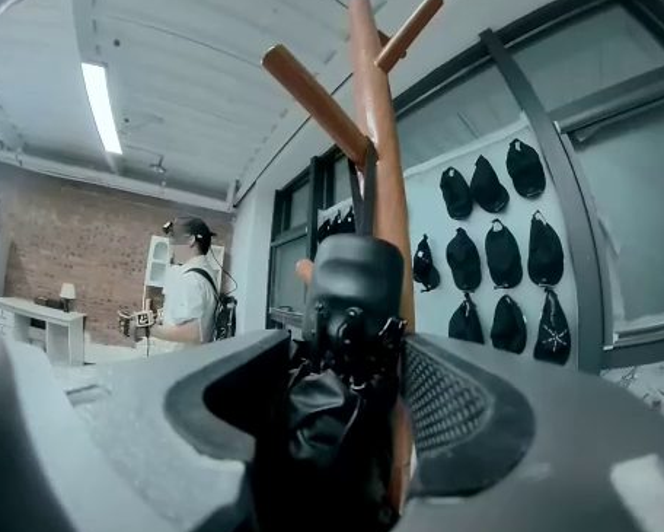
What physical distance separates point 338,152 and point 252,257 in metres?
1.500

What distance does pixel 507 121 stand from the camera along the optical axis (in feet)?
2.440

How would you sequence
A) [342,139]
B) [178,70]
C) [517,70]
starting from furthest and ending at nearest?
[178,70], [517,70], [342,139]

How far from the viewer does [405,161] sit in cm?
126.5

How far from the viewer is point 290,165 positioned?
2.124 metres

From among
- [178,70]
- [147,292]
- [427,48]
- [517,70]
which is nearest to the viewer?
[517,70]

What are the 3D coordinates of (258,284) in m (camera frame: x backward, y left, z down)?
(-2.492, 0.837, 0.229)

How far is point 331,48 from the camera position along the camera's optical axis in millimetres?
1054

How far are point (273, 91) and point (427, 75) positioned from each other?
1219 millimetres

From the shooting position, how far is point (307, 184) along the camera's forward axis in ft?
7.737

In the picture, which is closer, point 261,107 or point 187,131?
point 261,107

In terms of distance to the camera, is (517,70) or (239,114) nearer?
(517,70)

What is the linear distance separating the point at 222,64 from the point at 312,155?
1.109 meters

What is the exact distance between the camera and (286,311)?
2.173 meters

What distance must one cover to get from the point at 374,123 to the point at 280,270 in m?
2.367

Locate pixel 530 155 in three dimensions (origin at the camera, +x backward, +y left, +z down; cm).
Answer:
(-60.7, -78.6, -40.1)

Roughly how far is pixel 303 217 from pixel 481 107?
1912mm

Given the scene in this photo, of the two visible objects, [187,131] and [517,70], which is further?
[187,131]

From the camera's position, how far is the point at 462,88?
35.84 inches

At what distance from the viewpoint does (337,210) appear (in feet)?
5.560

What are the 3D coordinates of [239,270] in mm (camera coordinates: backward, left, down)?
(-2723, 1172, 78)

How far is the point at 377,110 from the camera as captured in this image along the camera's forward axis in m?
0.134

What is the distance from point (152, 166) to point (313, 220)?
6.358 feet
